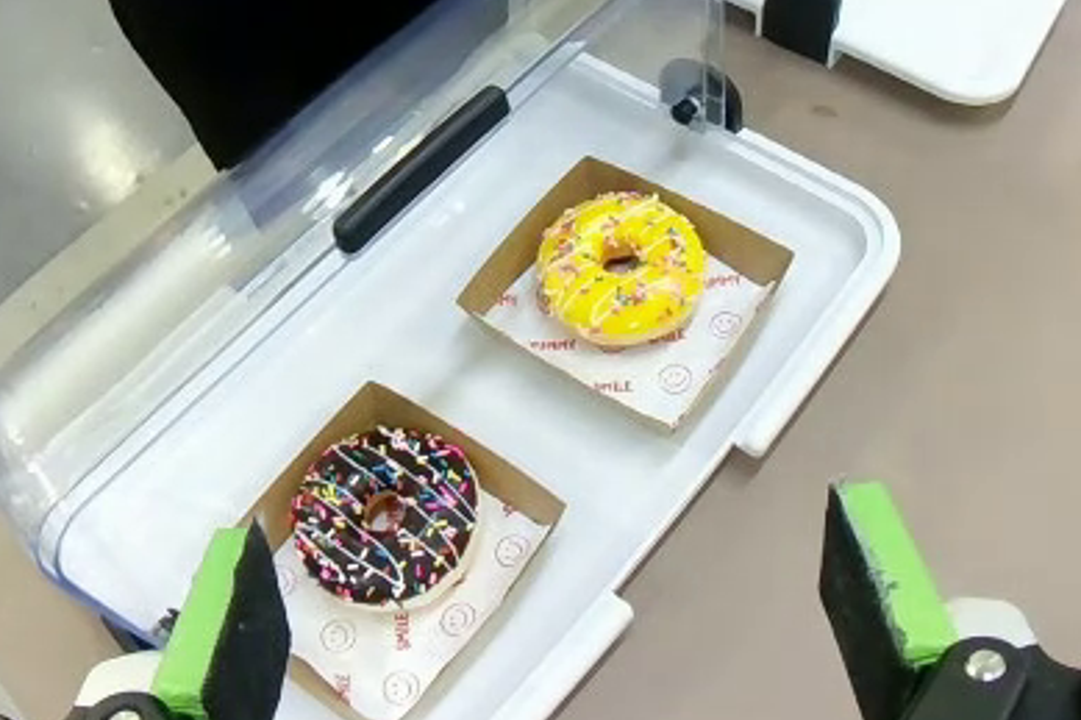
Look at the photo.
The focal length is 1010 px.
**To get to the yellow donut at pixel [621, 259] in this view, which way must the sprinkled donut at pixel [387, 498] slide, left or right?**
right

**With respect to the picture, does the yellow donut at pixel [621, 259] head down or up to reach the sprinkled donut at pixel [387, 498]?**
down

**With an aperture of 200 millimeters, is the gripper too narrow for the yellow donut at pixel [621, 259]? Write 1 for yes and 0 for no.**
0

